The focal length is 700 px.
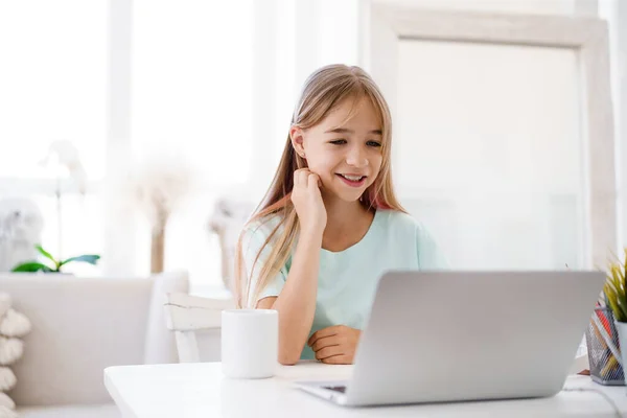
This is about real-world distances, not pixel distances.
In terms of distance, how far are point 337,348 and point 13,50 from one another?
2.78 metres

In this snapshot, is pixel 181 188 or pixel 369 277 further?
pixel 181 188

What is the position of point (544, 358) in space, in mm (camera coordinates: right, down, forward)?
(236, 153, 712)

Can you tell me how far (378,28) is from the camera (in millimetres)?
2924

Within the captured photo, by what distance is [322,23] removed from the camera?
347cm

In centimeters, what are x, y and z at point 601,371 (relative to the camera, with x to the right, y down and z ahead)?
(36, 20, 87)

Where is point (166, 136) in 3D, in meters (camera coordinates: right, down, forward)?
(-0.71, -0.35, 3.38)

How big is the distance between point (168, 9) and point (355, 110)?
7.80 ft

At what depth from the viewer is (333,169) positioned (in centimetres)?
133

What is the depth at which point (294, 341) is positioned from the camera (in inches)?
43.9

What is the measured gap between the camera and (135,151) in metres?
3.30

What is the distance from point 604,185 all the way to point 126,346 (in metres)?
2.13

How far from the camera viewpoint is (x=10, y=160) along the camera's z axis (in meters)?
3.22

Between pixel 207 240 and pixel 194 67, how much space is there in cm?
86

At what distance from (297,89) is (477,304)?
2834 mm

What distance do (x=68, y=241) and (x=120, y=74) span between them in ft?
2.70

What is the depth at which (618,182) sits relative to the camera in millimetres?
3141

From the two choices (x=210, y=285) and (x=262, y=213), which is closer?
(x=262, y=213)

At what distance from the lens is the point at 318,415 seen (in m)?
0.63

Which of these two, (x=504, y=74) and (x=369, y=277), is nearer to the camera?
(x=369, y=277)

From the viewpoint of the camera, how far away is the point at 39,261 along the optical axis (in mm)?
3074
